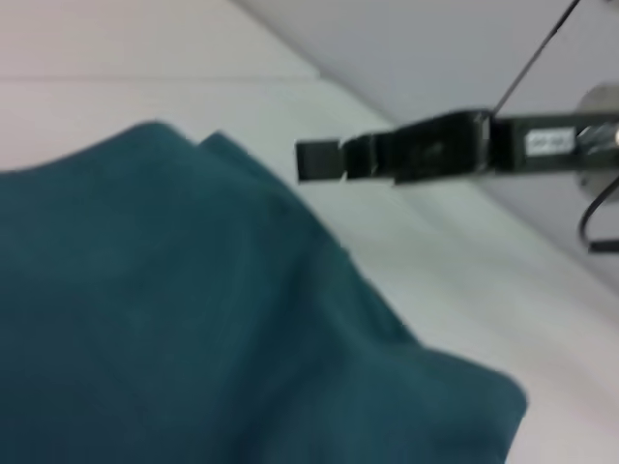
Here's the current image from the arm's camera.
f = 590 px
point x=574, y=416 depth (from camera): 39.1 cm
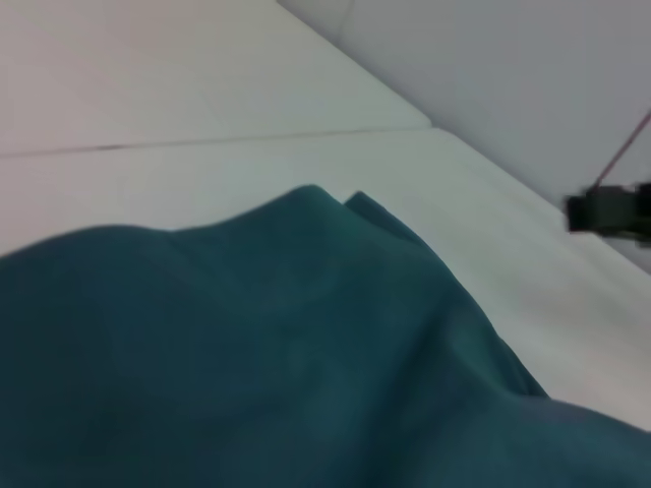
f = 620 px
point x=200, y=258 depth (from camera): 31.5 cm
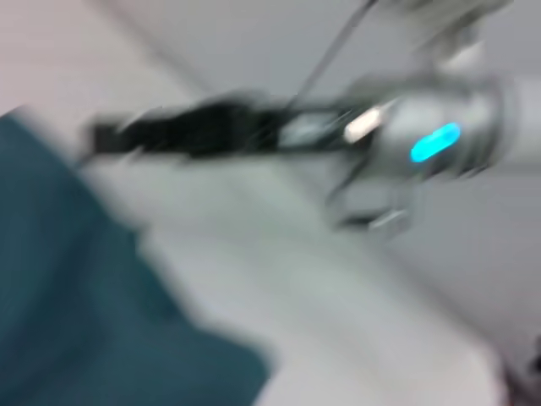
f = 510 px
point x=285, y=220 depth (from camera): 61.5 cm
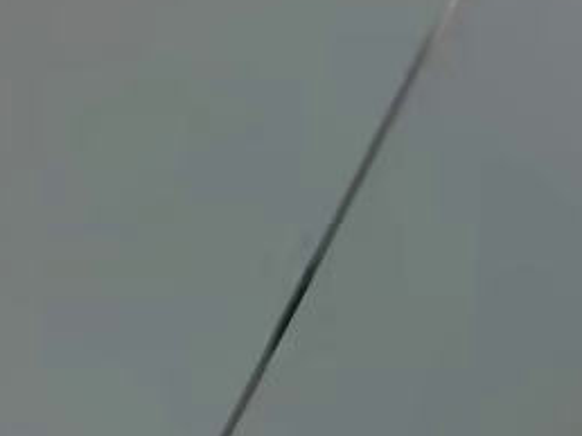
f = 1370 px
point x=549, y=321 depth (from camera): 73.3 cm
